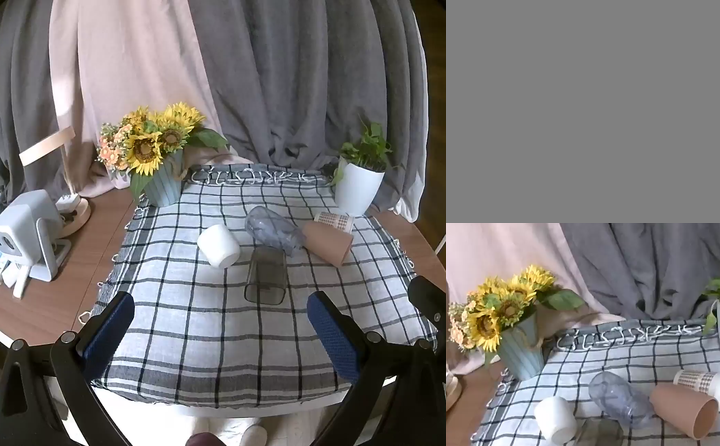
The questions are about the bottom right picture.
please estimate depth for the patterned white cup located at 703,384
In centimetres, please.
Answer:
38 centimetres
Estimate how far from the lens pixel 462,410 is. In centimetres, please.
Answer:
64 centimetres
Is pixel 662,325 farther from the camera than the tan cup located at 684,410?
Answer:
yep
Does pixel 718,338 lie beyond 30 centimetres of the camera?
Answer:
yep
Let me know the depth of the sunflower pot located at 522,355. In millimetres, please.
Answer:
630 millimetres
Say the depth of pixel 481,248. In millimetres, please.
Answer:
653 millimetres
